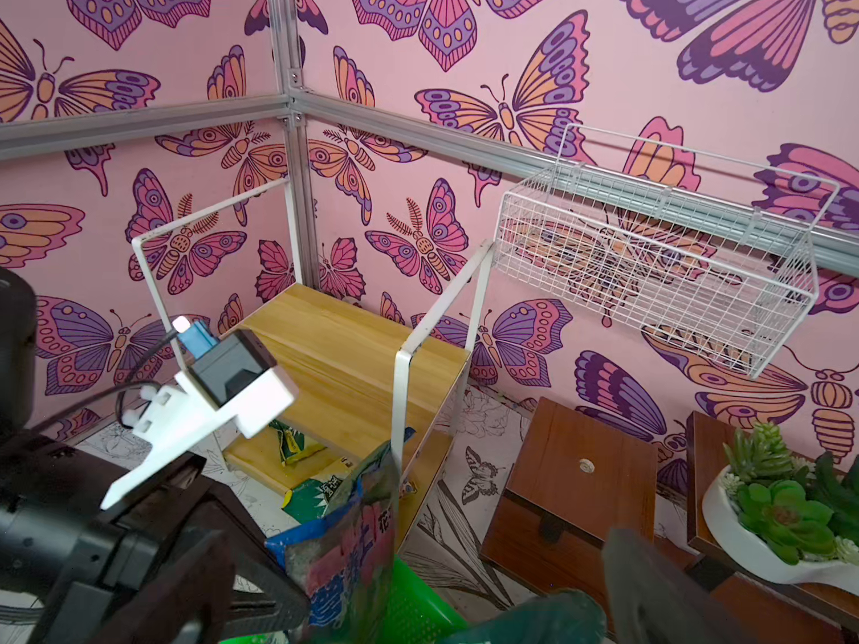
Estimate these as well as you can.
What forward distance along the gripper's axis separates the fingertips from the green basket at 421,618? 17.5 centimeters.
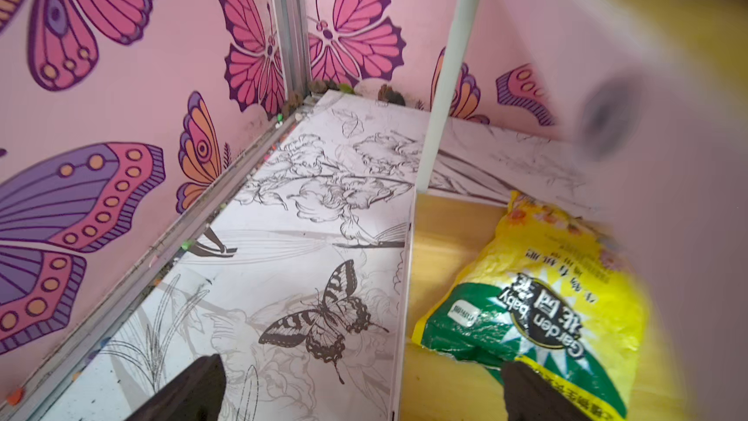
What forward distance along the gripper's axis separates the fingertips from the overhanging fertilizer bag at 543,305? 5.9 centimeters.
